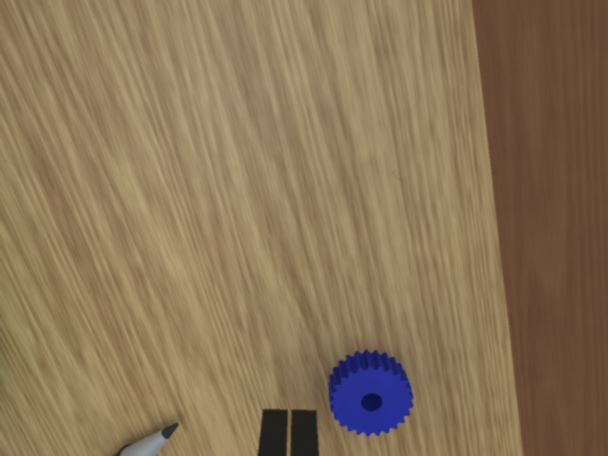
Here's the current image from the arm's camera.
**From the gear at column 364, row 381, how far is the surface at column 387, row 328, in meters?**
roughly 0.024 meters

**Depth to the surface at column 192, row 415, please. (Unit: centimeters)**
It's 18.5 centimeters away.

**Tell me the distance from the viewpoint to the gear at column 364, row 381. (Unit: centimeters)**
It's about 16.4 centimeters away.

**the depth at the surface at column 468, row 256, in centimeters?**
About 16.1 centimeters.

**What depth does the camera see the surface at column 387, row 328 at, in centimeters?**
It's roughly 17.1 centimeters from the lens.

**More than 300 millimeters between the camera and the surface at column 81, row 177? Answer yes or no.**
No

